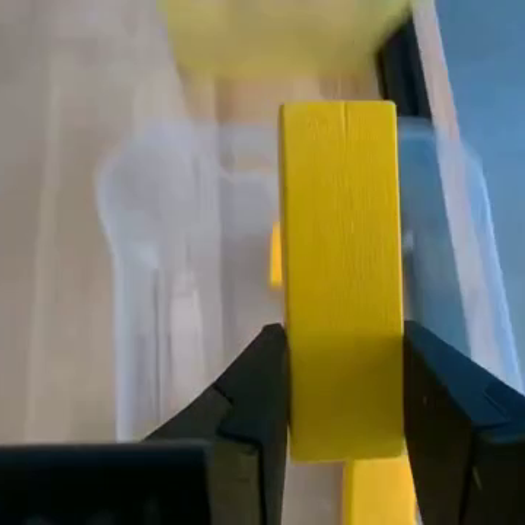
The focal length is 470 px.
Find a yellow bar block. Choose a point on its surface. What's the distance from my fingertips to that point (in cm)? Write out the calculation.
Where the fingertips would meet: pixel (338, 344), depth ≈ 10.9 cm
Yellow bar block: pixel (339, 250), depth ≈ 9.6 cm
Forward = object depth - fingertip depth = 9.6 - 10.9 = -1.3 cm
Right of the fingertips ≈ -0.1 cm
Down from the fingertips ≈ -2.1 cm
Straight-line distance = √(forward² + right² + down²) = √((-1.3)² + (-0.1)² + (-2.1)²) = 2.5 cm
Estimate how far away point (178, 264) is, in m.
0.24
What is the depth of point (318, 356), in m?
0.09
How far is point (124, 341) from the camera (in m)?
0.22
